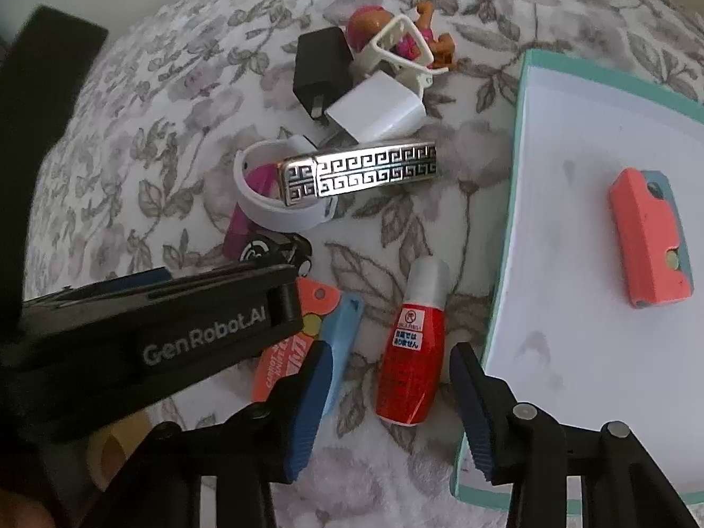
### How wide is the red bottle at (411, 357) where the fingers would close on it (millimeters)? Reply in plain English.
To grasp the red bottle at (411, 357), the gripper must open about 24 millimeters.

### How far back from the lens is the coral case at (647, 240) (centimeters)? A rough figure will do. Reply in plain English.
Seen from the camera, the coral case at (647, 240) lies at a depth of 12 centimeters.

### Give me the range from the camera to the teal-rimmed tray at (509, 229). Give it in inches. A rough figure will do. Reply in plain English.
From the lens, the teal-rimmed tray at (509, 229) is about 5 inches away.

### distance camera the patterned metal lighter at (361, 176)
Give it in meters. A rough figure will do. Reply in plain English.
The distance between the lens and the patterned metal lighter at (361, 176) is 0.15 meters.

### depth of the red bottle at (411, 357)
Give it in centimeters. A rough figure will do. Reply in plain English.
The distance from the camera to the red bottle at (411, 357) is 13 centimeters.

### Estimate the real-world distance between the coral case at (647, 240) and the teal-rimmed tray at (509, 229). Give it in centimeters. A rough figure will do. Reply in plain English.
The segment joining the coral case at (647, 240) and the teal-rimmed tray at (509, 229) has a length of 7 centimeters.

